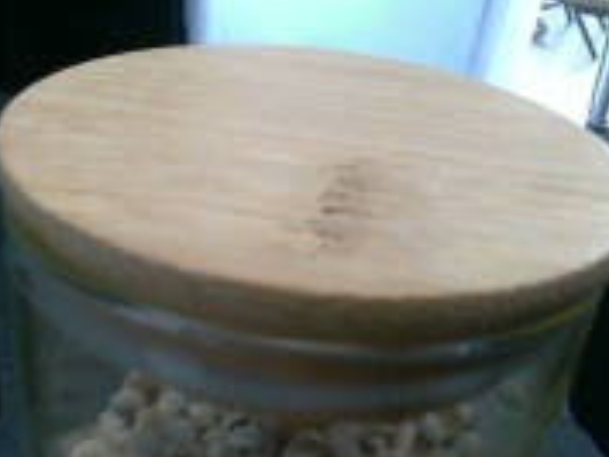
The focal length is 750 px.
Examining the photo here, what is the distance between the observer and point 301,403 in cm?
6.7

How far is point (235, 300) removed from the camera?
55 millimetres

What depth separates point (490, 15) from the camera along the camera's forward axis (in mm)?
1686

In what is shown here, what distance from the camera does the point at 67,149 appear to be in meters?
0.07

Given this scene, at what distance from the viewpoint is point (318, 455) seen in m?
0.06

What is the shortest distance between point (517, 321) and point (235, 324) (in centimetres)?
2.2

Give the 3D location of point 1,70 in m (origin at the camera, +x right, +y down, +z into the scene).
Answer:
(-0.649, -0.340, 1.546)

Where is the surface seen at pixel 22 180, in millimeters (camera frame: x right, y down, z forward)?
(-25, -4, 63)

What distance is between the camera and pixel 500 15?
176.2cm

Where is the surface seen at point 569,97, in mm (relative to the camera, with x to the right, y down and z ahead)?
(1041, -519, 3126)

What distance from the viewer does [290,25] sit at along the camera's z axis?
1809 mm

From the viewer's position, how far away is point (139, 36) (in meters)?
1.65

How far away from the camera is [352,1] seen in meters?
1.73
